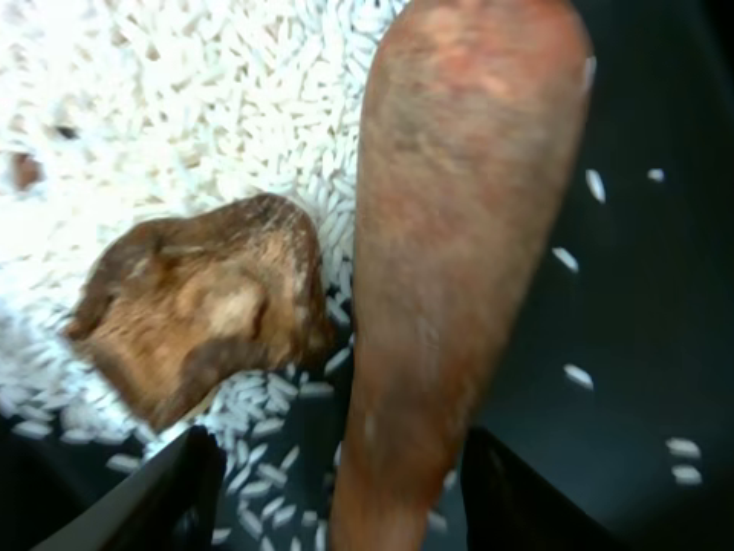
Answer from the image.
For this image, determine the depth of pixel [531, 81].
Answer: 75 mm
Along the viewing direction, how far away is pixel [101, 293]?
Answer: 80 mm
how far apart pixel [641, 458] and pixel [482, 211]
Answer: 80 mm
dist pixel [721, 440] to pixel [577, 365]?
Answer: 41 mm
